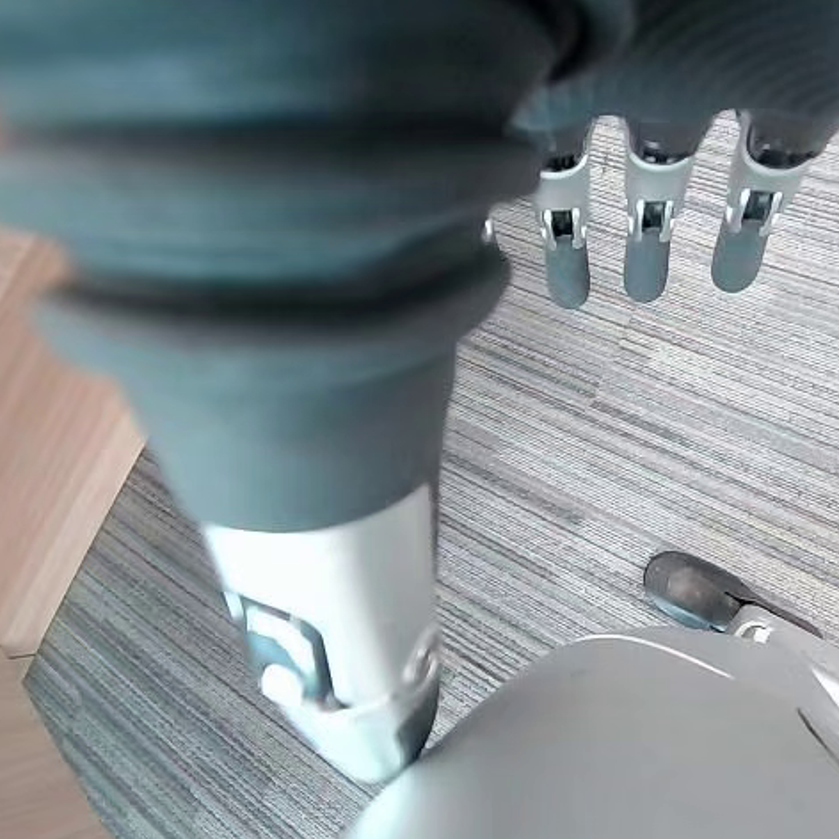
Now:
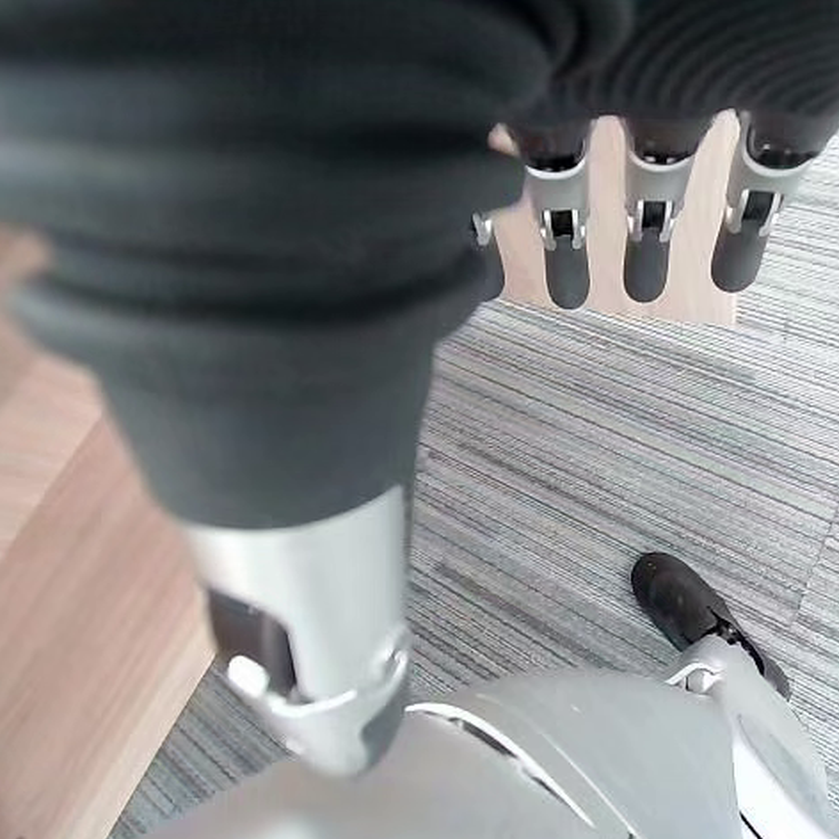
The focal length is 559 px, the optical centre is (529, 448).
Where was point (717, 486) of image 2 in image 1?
[532, 298]
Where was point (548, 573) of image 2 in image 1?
hidden
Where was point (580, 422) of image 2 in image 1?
hidden
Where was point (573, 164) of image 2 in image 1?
on the gripper
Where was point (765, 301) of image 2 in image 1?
hidden
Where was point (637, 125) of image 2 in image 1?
on the gripper
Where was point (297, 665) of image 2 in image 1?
on the gripper
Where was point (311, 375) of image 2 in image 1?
on the gripper
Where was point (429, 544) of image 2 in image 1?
hidden
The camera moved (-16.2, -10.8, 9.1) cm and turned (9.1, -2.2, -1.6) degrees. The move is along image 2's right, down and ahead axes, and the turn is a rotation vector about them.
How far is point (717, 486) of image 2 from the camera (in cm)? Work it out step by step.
Same point in image 1: (532, 298)
Lens distortion: small
With the camera's turn undone = (532, 298) rotated by (-9.1, 2.2, 1.6) degrees = (556, 390)
Shift in x = 556 - 717 = -161 px
Pixels from centre = 556 - 529 = 27 px
Depth = (focal length × move right - pixels from centre × move ahead) / shift = (559 × (-16.2) - 27 × 9.1) / (-161) = (-9055.8 - 245.7) / (-161) = -9301.5 / (-161) = 57.8 cm
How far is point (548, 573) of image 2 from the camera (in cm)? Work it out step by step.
Same point in image 1: hidden, so can't triangulate
Depth by eye ≈ 58.2 cm
